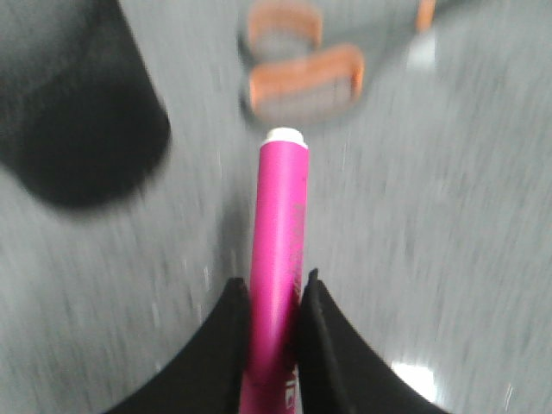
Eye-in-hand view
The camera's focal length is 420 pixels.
Operator: What is the distance between the camera and pixel (197, 300)?
Robot: 0.207 m
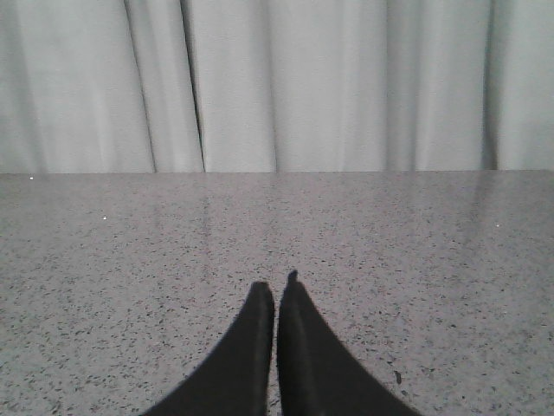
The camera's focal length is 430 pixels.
Operator: What is the distance between the camera and pixel (96, 118)?
Robot: 0.624 m
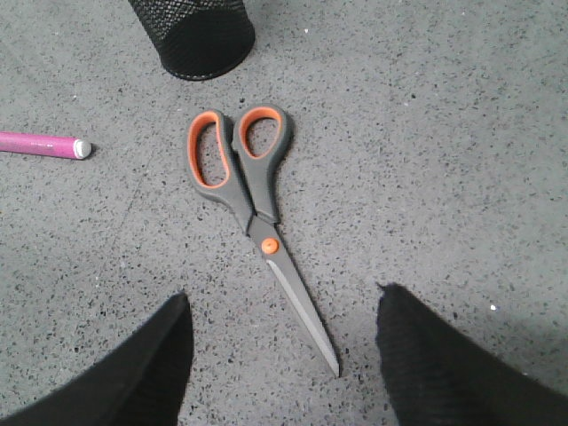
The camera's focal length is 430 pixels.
Operator: What is the distance between the camera and pixel (295, 254)?
Robot: 0.262 m
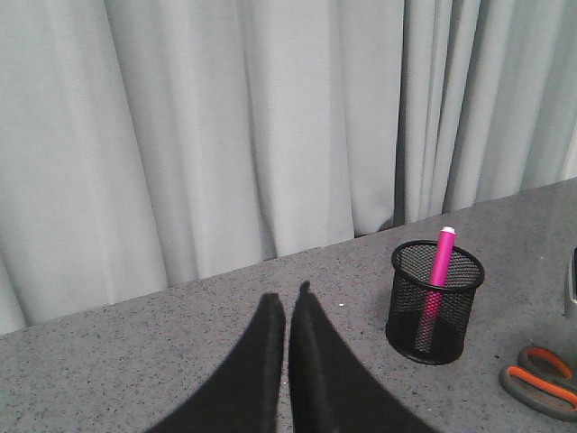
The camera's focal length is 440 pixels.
Operator: What is the distance between the camera and pixel (508, 351)?
Robot: 0.470 m
